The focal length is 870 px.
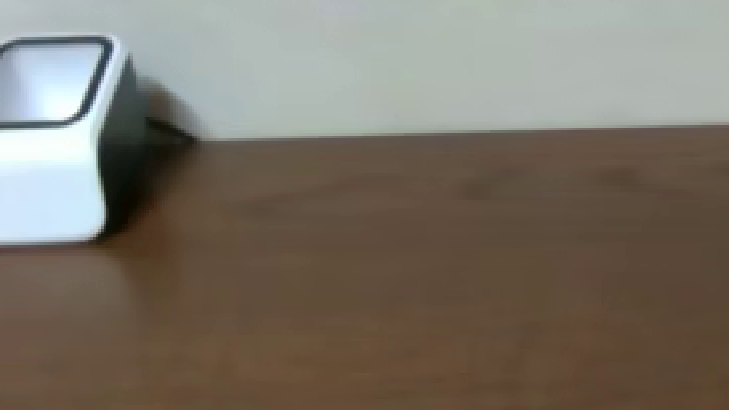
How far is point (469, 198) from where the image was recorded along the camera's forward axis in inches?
20.62

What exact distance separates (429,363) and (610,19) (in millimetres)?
305

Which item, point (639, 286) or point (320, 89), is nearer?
point (639, 286)

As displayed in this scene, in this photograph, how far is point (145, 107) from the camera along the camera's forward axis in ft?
1.957

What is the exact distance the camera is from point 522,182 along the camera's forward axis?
21.09 inches

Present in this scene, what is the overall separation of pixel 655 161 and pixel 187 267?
29.6 cm

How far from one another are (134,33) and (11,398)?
0.291 meters

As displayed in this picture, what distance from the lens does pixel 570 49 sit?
0.585 metres

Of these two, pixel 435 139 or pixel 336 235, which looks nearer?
pixel 336 235

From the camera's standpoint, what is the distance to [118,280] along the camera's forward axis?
47.9 centimetres

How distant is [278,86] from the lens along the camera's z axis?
62.1 cm

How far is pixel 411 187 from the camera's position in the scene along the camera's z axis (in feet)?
1.778

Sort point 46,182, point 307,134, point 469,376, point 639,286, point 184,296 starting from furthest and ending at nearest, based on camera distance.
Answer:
point 307,134 → point 46,182 → point 184,296 → point 639,286 → point 469,376

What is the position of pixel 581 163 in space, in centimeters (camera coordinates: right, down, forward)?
(14.2, -2.7, 55.1)

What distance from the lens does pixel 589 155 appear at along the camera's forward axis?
0.559 m

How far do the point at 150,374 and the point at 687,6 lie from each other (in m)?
0.408

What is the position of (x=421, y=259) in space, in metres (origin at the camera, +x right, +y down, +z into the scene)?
(0.032, 0.029, 0.466)

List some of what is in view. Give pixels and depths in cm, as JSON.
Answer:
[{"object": "dark wooden table", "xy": [610, 390], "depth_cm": 35.5}]
